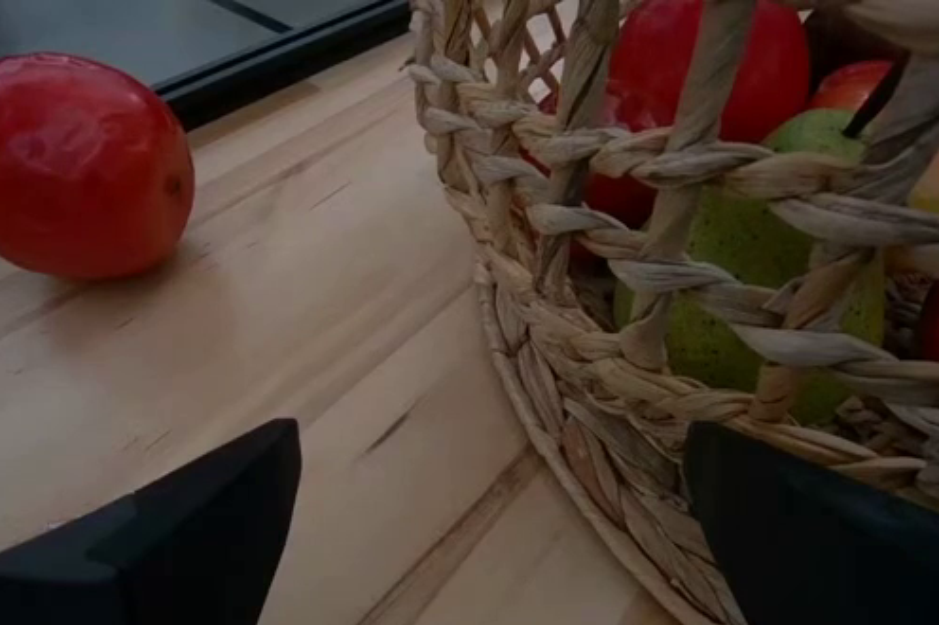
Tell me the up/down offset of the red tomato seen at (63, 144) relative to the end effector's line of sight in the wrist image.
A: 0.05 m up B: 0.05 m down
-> A: 0.05 m up
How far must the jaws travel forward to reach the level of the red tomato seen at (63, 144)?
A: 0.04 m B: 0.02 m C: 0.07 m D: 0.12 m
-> D: 0.12 m
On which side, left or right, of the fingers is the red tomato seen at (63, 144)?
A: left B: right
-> A: left
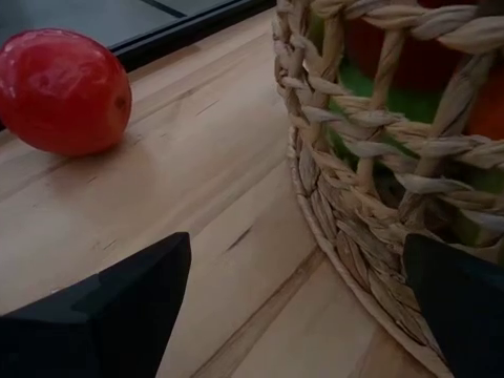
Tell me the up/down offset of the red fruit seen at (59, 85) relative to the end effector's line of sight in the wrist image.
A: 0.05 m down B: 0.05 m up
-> B: 0.05 m up
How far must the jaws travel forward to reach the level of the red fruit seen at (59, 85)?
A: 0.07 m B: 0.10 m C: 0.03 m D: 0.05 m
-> B: 0.10 m
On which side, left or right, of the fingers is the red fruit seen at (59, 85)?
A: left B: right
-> A: left
